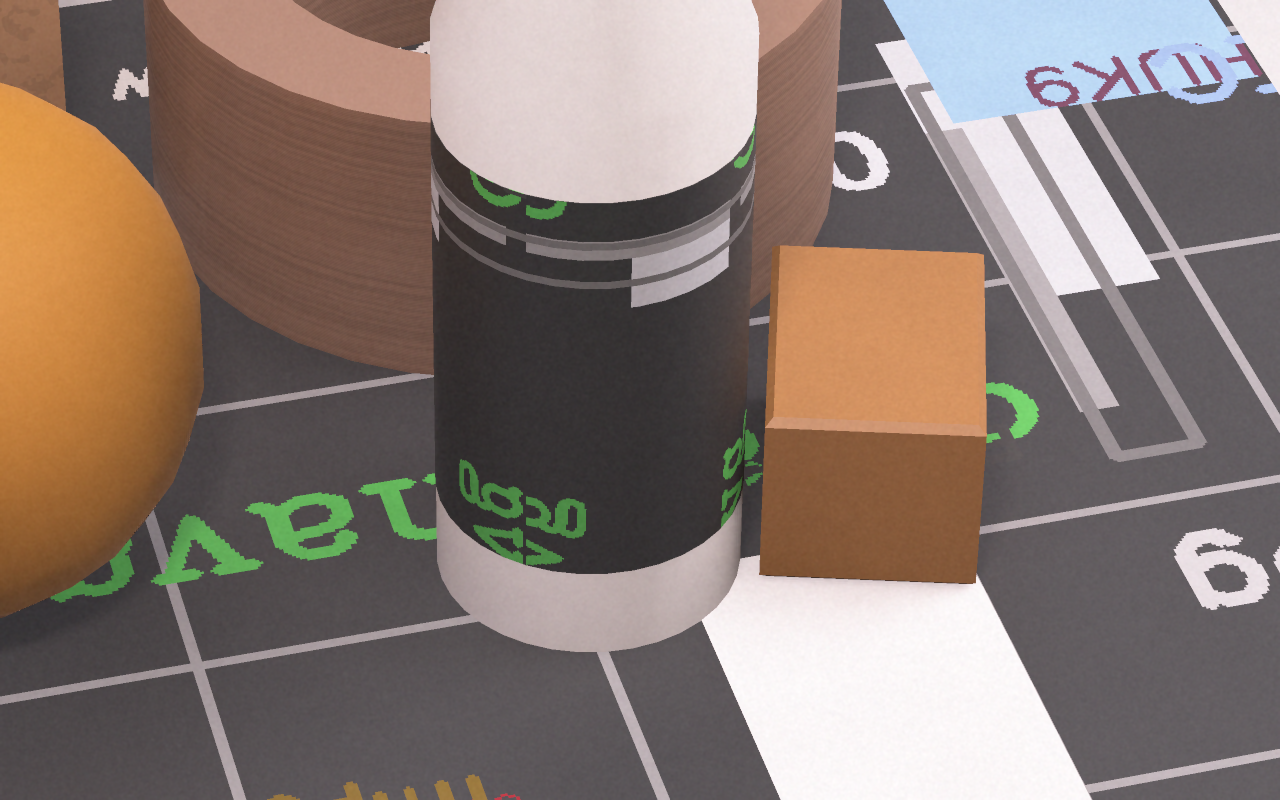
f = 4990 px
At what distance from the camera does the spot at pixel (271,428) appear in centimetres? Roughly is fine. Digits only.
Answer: 76
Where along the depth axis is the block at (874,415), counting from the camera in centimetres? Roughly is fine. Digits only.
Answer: 72
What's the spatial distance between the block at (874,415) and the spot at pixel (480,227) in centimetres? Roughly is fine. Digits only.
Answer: 7
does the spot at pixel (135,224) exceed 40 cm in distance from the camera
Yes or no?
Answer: Yes.
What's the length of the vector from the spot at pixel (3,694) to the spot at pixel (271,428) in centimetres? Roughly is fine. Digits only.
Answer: 7
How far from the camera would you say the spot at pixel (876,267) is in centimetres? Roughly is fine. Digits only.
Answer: 75
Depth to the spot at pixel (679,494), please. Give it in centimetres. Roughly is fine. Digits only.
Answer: 71
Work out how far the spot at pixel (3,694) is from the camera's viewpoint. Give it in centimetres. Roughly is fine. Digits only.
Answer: 71
